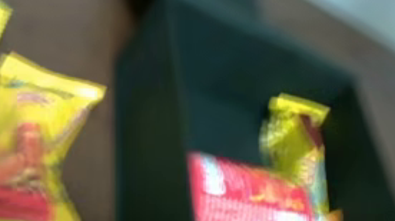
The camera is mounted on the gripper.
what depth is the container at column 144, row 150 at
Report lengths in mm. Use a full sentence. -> Relative to the camera, the container at column 144, row 150 sits at a depth of 278 mm.
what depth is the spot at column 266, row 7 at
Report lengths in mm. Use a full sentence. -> Relative to the camera, the spot at column 266, row 7 sits at a depth of 598 mm.
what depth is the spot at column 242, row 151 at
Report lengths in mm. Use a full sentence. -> Relative to the camera, the spot at column 242, row 151 sits at a depth of 399 mm.
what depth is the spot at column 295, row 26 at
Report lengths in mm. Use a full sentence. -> Relative to the camera, the spot at column 295, row 26 sits at a depth of 617 mm.
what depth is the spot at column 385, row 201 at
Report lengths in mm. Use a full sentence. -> Relative to the camera, the spot at column 385, row 201 sits at a depth of 342 mm.
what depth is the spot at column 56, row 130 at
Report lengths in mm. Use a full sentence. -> Relative to the camera, the spot at column 56, row 130 sits at a depth of 266 mm.
